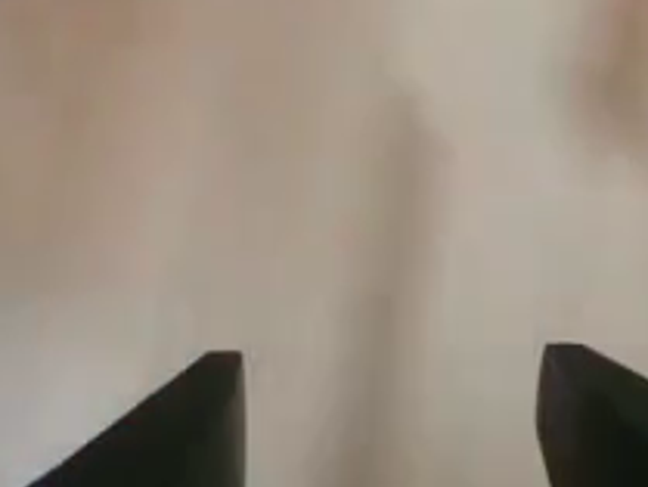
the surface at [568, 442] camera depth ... 9.7 centimeters
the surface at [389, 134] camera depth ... 17.5 centimeters
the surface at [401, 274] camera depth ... 16.9 centimeters
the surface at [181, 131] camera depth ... 17.8 centimeters
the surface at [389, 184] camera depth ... 17.3 centimeters
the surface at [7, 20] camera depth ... 18.6 centimeters
